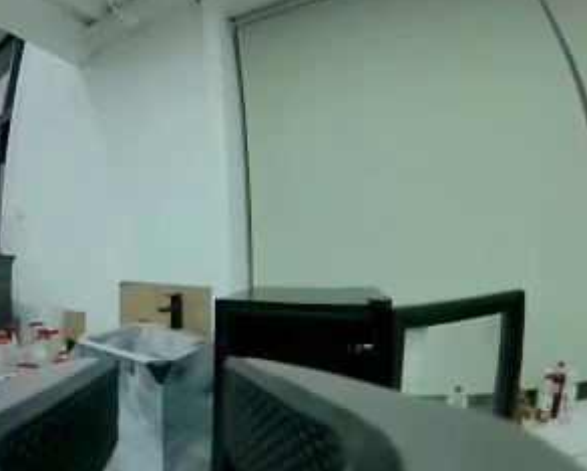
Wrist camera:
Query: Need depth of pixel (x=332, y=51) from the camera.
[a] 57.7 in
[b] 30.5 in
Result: [a] 57.7 in
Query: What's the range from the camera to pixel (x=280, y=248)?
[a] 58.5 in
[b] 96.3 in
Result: [a] 58.5 in
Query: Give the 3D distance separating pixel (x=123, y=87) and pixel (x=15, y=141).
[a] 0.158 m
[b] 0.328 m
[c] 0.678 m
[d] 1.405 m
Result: [d] 1.405 m
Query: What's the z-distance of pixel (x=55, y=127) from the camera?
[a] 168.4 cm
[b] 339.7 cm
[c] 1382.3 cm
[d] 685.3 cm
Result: [a] 168.4 cm
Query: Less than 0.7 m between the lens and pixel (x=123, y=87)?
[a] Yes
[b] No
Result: [b] No
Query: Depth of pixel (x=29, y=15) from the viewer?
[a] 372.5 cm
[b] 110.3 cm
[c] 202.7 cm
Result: [b] 110.3 cm
